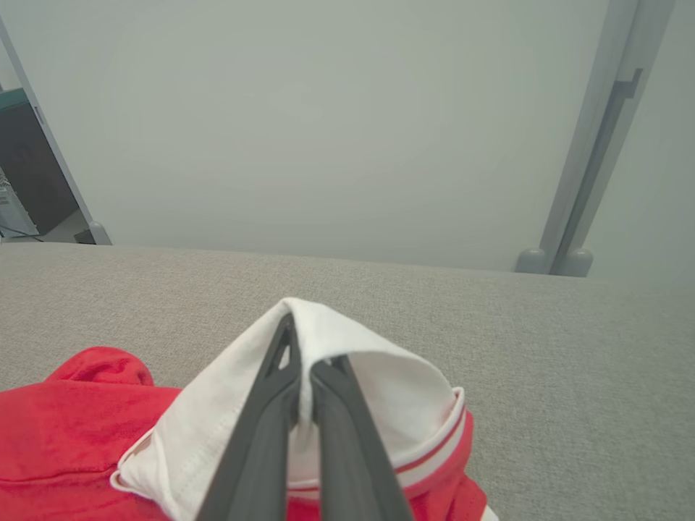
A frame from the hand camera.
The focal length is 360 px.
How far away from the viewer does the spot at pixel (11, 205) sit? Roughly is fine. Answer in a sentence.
The spot at pixel (11, 205) sits 91 cm from the camera.
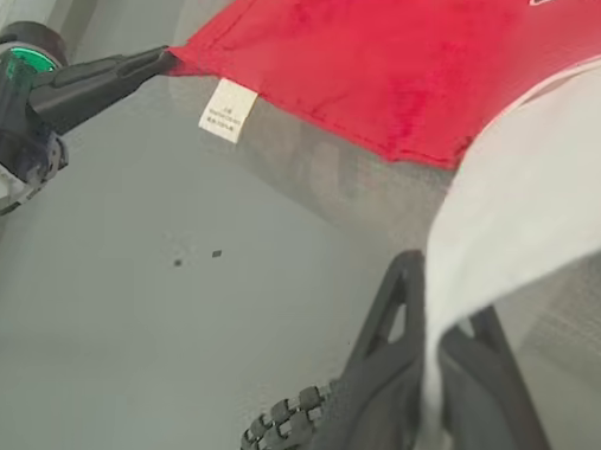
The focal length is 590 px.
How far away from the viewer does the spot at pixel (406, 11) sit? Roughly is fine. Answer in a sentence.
The spot at pixel (406, 11) sits 32 cm from the camera.
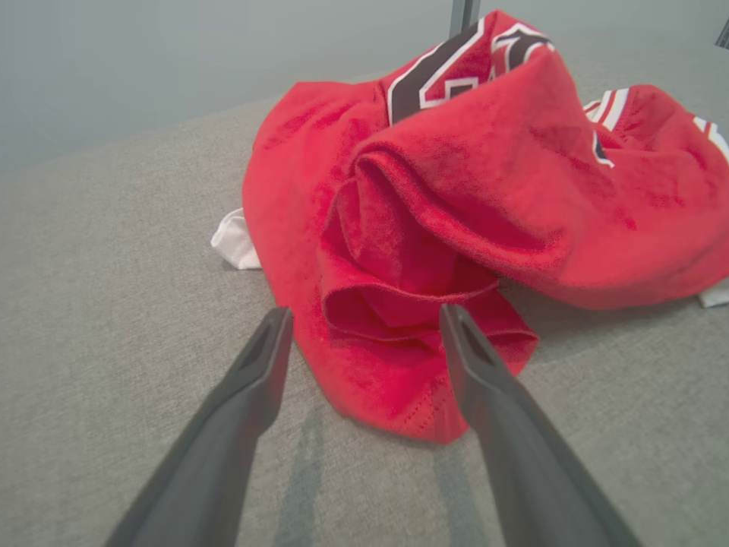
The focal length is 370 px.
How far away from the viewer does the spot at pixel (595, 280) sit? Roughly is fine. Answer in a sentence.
The spot at pixel (595, 280) sits 13 cm from the camera.
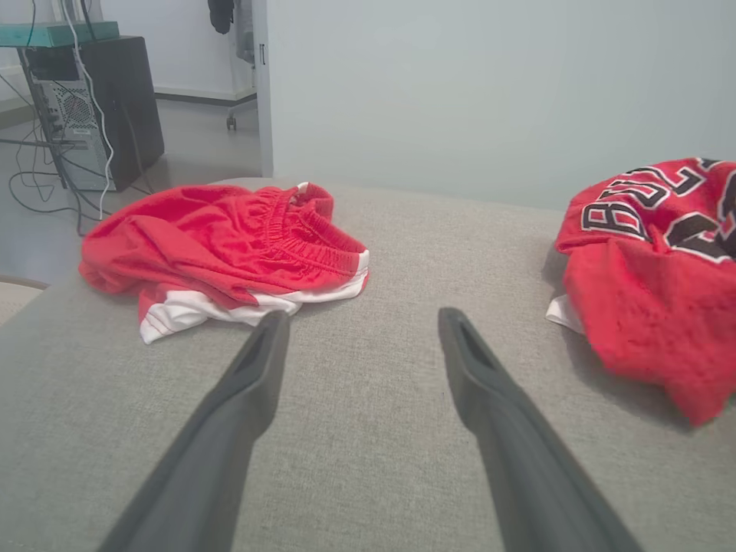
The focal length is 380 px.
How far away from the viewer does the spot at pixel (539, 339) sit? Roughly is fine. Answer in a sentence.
The spot at pixel (539, 339) sits 27 cm from the camera.
